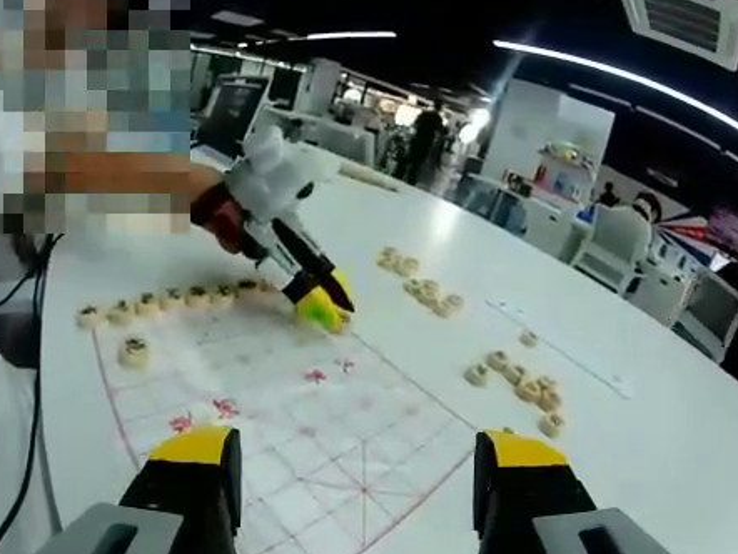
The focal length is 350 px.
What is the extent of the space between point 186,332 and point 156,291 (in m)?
0.08

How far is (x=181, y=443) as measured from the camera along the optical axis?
0.290ft

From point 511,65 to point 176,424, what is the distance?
220.35 inches

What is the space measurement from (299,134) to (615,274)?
2326mm

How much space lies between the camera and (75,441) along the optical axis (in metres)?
0.15

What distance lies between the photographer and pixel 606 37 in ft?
7.57

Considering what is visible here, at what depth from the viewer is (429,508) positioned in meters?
0.20

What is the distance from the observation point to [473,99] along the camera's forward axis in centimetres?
463.1

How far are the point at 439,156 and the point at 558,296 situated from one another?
14.772ft

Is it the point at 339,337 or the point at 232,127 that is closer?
the point at 339,337

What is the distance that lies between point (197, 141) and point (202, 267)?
745 millimetres

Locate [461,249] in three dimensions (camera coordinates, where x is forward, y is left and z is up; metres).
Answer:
(0.771, -0.208, 0.061)

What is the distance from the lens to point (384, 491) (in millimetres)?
211

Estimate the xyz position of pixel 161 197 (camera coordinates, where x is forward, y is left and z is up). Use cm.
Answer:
(32.7, 22.4, 8.5)

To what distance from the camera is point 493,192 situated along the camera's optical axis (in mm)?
3747

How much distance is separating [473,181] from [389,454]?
4.32m

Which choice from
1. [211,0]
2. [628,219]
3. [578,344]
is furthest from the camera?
[211,0]

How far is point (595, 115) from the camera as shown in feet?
10.75

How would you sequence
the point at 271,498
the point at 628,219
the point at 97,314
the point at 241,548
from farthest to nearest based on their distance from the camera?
the point at 628,219 > the point at 97,314 > the point at 271,498 > the point at 241,548

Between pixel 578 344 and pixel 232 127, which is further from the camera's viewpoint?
pixel 232 127

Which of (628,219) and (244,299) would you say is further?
(628,219)

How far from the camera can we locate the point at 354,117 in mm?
4906

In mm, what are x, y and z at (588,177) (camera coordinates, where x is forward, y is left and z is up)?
(3349, -2515, 1116)
